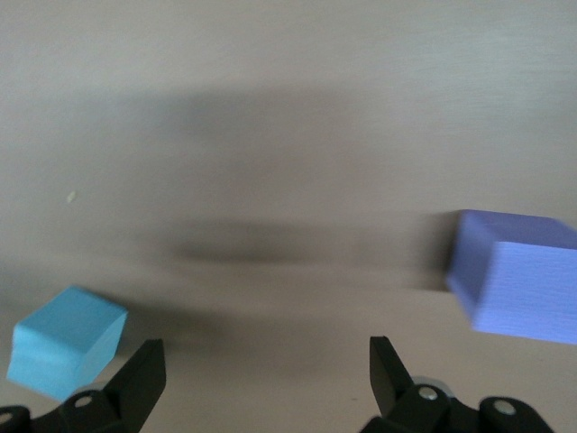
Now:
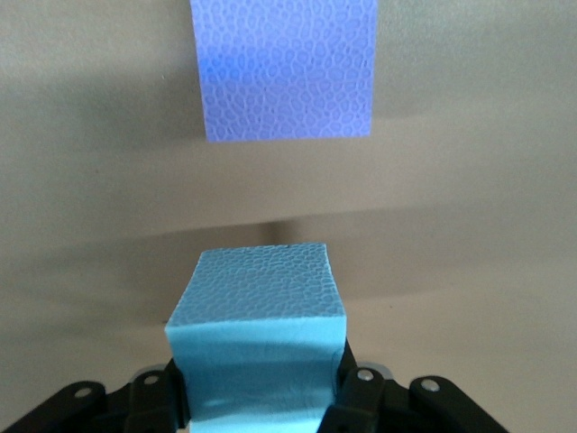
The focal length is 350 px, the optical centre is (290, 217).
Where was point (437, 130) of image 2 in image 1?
out of view
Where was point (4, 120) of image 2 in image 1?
[306, 259]
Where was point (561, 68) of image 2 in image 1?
out of view
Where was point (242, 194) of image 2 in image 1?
[444, 327]
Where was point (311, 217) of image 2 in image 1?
[488, 350]
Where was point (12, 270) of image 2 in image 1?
[269, 343]
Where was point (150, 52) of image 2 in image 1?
[413, 238]
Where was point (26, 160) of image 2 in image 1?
[309, 282]
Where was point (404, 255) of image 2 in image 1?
[555, 390]
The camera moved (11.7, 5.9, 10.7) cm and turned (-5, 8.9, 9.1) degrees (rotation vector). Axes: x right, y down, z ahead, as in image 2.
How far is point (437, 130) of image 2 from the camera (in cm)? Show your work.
In image 1: out of view, so can't triangulate
Depth by eye ≈ 19.0 cm
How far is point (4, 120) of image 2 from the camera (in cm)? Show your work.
In image 1: (306, 259)
Lens distortion: small
With the camera's turn undone = (306, 259) rotated by (5, -8.9, -9.1) degrees = (256, 230)
Shift in x = 256 - 4 = 252 px
Pixels from centre = 256 - 290 = -34 px
Depth = (focal length * move right - pixels from centre * move ahead) / shift = (350 * 11.7 - (-34) * 10.7) / 252 = (4095 - (-363.8)) / 252 = 4458.8 / 252 = 17.7 cm
